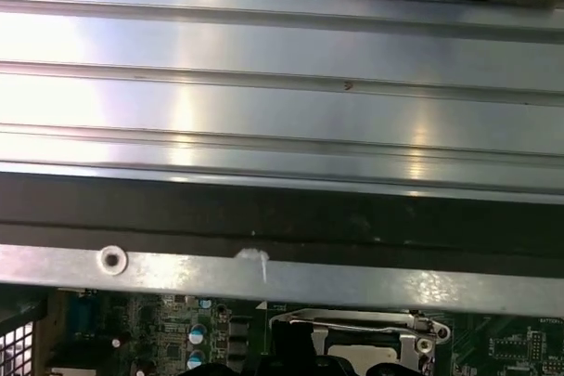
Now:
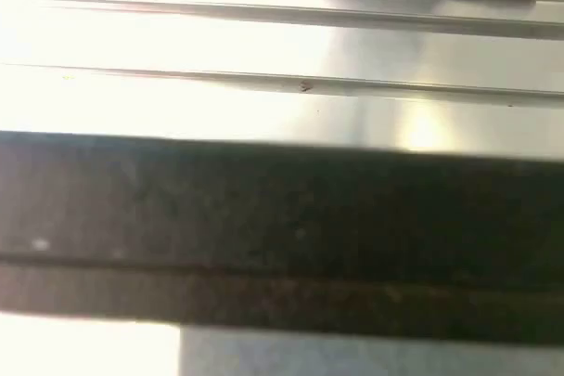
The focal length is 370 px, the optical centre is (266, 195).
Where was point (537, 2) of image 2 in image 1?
[555, 10]
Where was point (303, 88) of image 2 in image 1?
[346, 87]
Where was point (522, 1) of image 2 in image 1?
[542, 10]
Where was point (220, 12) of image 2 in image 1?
[274, 19]
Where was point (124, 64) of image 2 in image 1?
[191, 66]
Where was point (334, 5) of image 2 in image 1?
[375, 12]
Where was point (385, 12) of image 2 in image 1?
[420, 20]
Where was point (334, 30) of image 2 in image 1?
[374, 35]
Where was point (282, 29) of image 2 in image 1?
[329, 34]
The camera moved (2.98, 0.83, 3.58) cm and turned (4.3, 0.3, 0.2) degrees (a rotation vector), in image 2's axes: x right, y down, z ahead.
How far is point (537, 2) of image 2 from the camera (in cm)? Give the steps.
In image 1: (555, 10)
Lens distortion: small
With the camera's turn undone = (555, 10) rotated by (-4.3, -0.3, -0.2) degrees = (542, 43)
Parallax in y = 43 − 2 = 41 px
Pixels from centre = 43 − 195 = -152 px
Depth = (focal length × move down − pixels from centre × move ahead) ÷ parallax = (370 × 0.83 − (-152) × 3.58) ÷ 41 = (307.1 − (-544.16)) ÷ 41 = 851.26 ÷ 41 = 20.8 cm
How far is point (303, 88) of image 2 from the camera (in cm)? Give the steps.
In image 1: (346, 87)
Lens distortion: small
With the camera's turn undone = (346, 87) rotated by (-4.3, -0.3, -0.2) degrees = (342, 116)
Parallax in x = 342 − 303 = 39 px
Pixels from centre = 342 − 266 = 76 px
Depth = (focal length × move right − pixels from centre × move ahead) ÷ parallax = (370 × 2.98 − 76 × 3.58) ÷ 39 = (1102.6 − 272.08) ÷ 39 = 830.52 ÷ 39 = 21.3 cm
